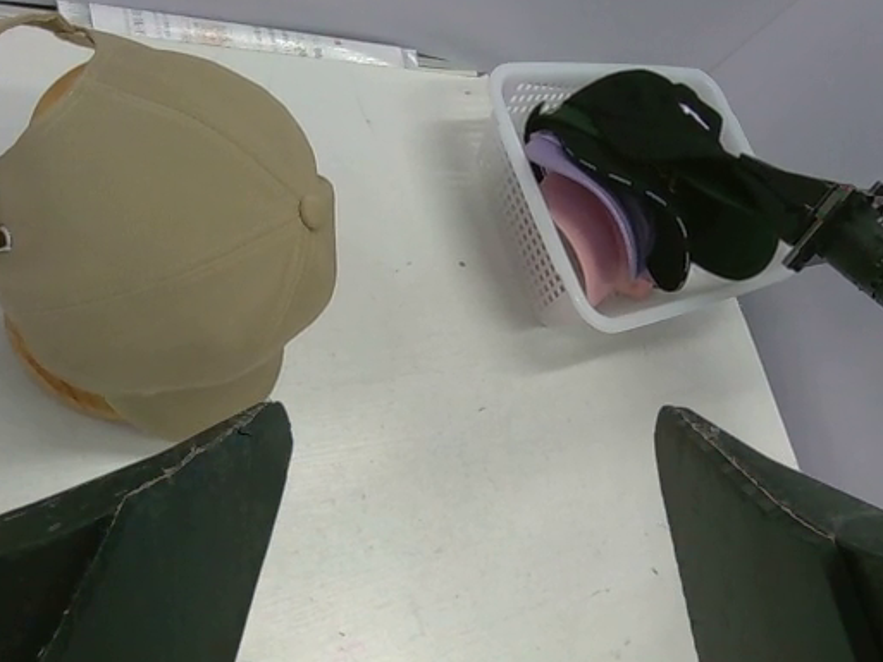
the cap located at (154, 226) side relative to gripper (left/right) ... left
the cap located at (154, 226) camera depth ... 0.294 metres
